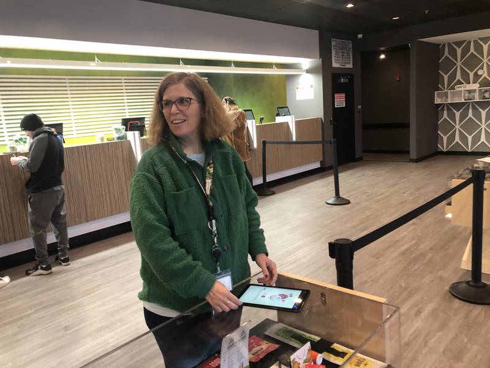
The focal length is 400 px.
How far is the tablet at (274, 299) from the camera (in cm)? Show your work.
Edge pixels: (242, 293), (306, 301)
Real span ≈ 21.0 cm
Span in the image = √((306 - 242)² + (301 - 293)²) = 64 px
Distance = focal length · real span / span in the image = 400 · 21.0 / 64 = 131.2 cm
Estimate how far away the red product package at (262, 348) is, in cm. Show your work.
Edge pixels: (248, 345), (279, 345)
Real span ≈ 9.4 cm
Span in the image = 279 - 248 = 31 px
Distance = focal length · real span / span in the image = 400 · 9.4 / 31 = 121.3 cm
